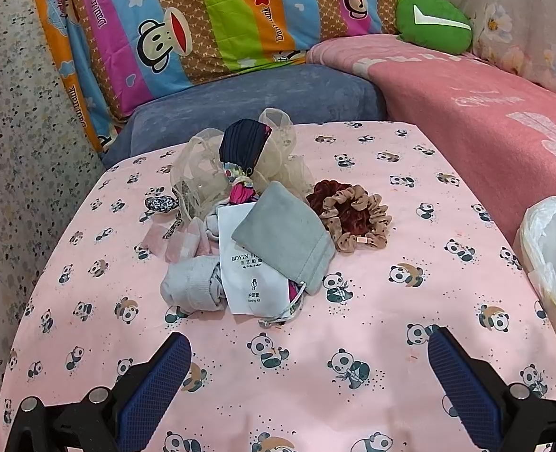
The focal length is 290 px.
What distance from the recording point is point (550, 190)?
1.078 ft

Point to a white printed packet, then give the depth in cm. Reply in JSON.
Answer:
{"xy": [254, 285], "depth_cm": 26.2}

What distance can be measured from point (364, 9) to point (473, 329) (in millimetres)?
1217

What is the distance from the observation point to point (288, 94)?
0.75 metres

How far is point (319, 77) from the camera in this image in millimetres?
844

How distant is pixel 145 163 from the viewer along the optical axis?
0.55 meters

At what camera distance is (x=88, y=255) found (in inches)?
14.44

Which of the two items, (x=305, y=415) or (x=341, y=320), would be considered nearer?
(x=305, y=415)

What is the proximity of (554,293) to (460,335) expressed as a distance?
0.411ft

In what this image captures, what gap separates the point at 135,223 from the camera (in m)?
0.40

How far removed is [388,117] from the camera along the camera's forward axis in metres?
0.80

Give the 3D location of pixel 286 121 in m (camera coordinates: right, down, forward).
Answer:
(0.009, -0.133, 0.356)

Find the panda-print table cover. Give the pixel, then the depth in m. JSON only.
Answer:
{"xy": [316, 418], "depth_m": 0.185}

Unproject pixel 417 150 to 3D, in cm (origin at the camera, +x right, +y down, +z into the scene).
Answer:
(22.9, -13.0, 43.8)

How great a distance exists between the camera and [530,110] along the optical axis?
0.47 meters

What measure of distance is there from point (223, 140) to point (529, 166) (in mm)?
499

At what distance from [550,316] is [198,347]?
14.12 inches

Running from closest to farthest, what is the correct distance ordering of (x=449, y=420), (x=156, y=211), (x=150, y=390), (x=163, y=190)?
1. (x=150, y=390)
2. (x=449, y=420)
3. (x=156, y=211)
4. (x=163, y=190)

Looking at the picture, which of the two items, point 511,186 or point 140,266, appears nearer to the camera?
point 140,266
